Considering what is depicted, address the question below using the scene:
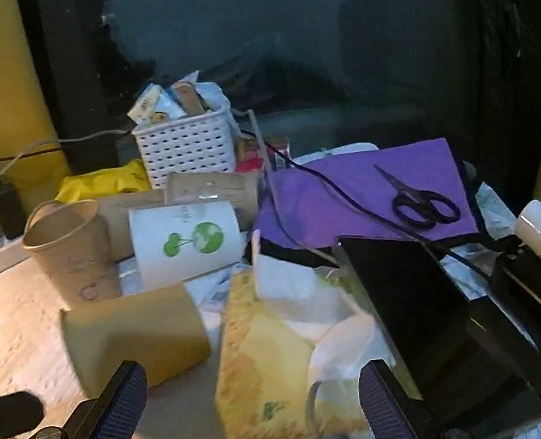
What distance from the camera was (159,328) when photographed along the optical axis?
18.3 cm

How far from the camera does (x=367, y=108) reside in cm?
72.6

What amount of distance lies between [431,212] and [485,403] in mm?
182

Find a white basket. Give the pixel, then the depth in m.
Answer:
[187, 145], 0.363 m

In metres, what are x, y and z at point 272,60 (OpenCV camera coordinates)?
(0.006, -0.279, 0.583)

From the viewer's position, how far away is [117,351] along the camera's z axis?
6.55 inches

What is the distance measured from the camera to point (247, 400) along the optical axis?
0.146m

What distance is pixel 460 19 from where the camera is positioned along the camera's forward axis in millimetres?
688

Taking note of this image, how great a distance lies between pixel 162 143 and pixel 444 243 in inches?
11.13

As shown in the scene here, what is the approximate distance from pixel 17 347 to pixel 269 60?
1.829 feet

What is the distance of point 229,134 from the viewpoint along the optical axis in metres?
0.375

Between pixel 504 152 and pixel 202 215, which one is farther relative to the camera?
pixel 504 152

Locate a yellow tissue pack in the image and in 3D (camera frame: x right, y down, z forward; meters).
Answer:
(275, 372), at (0.003, 0.070, 0.155)

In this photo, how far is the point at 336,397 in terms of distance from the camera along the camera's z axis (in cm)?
13.0

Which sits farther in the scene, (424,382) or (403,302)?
(403,302)

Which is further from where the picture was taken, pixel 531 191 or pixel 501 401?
pixel 531 191

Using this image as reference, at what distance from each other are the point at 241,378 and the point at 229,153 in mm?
265

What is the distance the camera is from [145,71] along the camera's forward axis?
0.480m

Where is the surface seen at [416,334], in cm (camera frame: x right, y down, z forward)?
(7.6, 5.7, 16.7)
